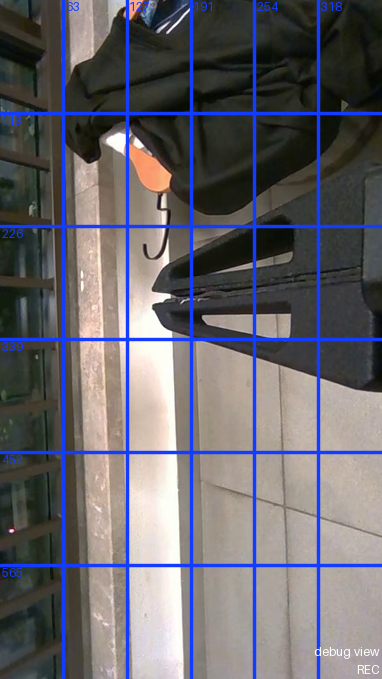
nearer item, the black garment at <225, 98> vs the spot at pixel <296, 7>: the spot at pixel <296, 7>
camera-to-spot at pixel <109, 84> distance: 634 mm
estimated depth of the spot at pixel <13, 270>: 854 mm
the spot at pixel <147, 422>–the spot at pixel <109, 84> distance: 647 mm
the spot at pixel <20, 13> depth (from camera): 872 mm
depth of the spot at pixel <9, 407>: 796 mm
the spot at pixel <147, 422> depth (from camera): 934 mm
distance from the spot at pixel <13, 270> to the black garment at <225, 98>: 554 mm
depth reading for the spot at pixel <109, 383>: 849 mm
